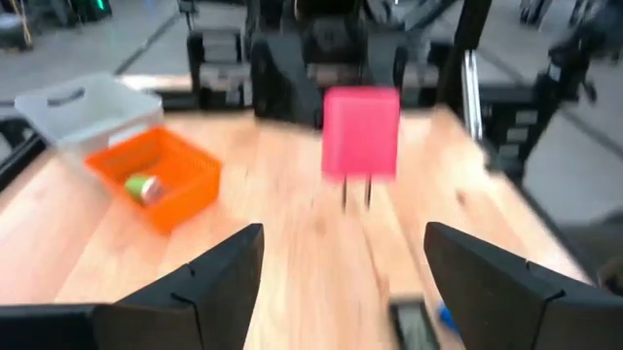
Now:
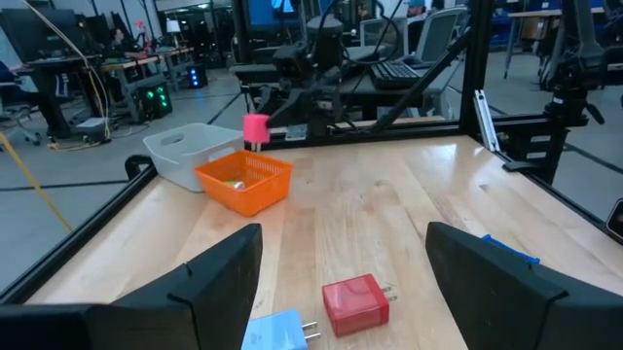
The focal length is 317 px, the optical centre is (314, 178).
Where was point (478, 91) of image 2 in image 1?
[469, 54]
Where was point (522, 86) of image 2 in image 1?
[503, 17]
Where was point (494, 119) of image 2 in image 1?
[481, 89]
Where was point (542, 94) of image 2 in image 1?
[523, 29]
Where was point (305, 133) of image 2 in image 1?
[250, 93]
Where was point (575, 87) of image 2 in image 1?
[579, 60]
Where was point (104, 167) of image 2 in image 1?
[27, 84]
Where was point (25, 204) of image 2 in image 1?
out of view
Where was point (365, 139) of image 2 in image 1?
hidden
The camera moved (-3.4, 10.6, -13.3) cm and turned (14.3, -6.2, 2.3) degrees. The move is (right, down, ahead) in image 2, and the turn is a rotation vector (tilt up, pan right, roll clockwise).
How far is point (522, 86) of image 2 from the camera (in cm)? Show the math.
Match in image 1: (503, 17)
Lens distortion: small
Without the rotation = (503, 17) rotated by (-14.3, 6.2, -2.3) degrees = (527, 92)
Disparity in y = 92 - 86 = 6 px, too small to triangulate
Depth ≈ 411.4 cm
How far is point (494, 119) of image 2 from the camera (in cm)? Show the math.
Match in image 1: (481, 89)
Lens distortion: small
Without the rotation = (481, 89) rotated by (-14.3, 6.2, -2.3) degrees = (517, 160)
Disparity in y = 160 - 119 = 41 px
Pixels from centre = 160 - 178 = -18 px
Depth = (focal length · move down - pixels from centre · move ahead) / disparity = (317 · 10.6 - (-18) · (-13.3)) / 41 = (3360.2 - 239.4) / 41 = 3120.8 / 41 = 76.1 cm
